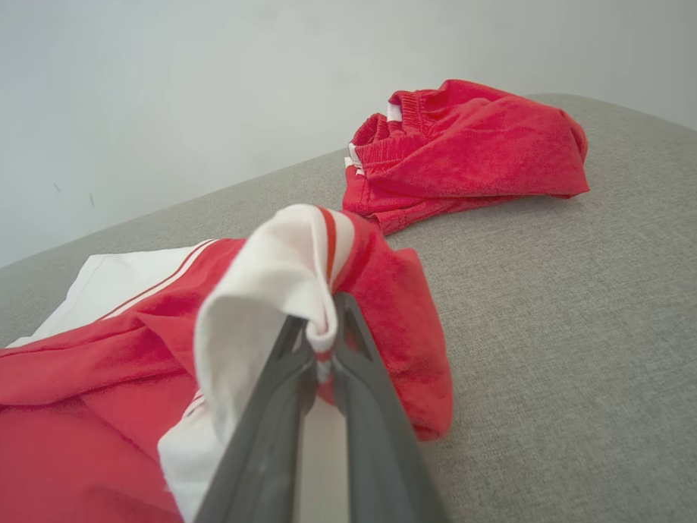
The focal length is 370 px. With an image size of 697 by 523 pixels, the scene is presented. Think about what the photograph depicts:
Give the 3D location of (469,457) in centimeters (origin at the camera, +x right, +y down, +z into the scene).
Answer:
(4.3, 7.0, 13.3)

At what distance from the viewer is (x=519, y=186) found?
0.688 feet

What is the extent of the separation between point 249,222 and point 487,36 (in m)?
0.41

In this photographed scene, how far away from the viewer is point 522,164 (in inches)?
8.12

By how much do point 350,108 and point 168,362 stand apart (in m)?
0.44

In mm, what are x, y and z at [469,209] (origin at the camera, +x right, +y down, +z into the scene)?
(76, -33, 239)

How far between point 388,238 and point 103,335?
0.17 m

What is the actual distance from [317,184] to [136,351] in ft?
0.69

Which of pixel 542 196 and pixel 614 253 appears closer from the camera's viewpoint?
pixel 614 253

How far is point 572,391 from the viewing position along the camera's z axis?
0.459 feet

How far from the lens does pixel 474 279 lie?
0.19 meters

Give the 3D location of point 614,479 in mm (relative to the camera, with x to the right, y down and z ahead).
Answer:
(84, 69, 116)

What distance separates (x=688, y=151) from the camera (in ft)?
0.78

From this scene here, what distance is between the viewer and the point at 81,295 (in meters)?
0.28

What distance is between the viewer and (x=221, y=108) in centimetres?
49.1

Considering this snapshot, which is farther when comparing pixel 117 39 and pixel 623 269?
pixel 117 39

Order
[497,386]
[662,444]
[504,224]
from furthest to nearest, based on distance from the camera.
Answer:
[504,224]
[497,386]
[662,444]

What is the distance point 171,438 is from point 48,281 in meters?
0.30

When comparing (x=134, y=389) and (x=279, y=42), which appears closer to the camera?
(x=134, y=389)

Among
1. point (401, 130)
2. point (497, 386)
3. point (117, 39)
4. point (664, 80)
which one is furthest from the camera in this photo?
point (664, 80)

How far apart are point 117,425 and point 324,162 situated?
28.9 cm

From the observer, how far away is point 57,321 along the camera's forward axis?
0.27m

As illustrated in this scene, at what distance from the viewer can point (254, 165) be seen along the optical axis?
1.760ft
